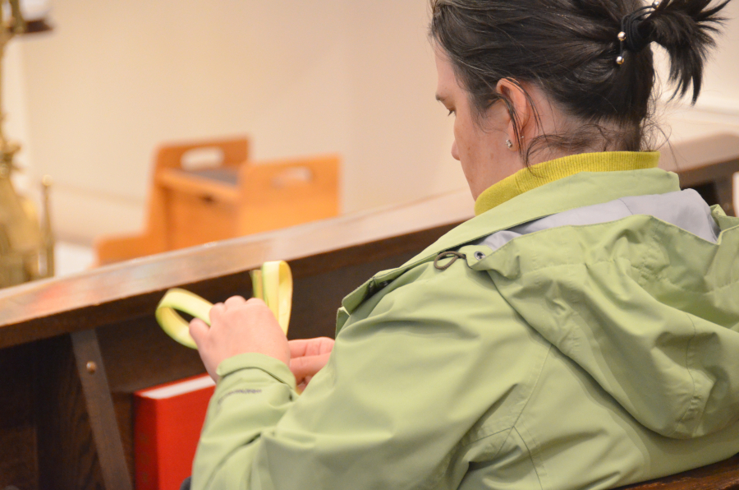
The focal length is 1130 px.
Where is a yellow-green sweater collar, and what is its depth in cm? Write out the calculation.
Pixel: (563, 171)
Opposite edges: (478, 196), (657, 151)
Span in pixels = sqrt((657 - 478)^2 + (196 - 151)^2) = 185 px
Real span: about 16.5 cm
Depth = focal length * real span / span in pixels = 1130 * 16.5 / 185 = 100.8 cm
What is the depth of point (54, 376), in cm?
117.9
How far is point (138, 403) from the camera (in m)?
1.218
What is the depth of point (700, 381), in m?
0.912
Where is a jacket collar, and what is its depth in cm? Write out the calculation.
Pixel: (526, 213)
Opposite edges: (341, 302), (674, 173)
Span in pixels = sqrt((674 - 341)^2 + (302 - 173)^2) = 357 px
Real span: about 30.5 cm
Depth = focal length * real span / span in pixels = 1130 * 30.5 / 357 = 96.5 cm
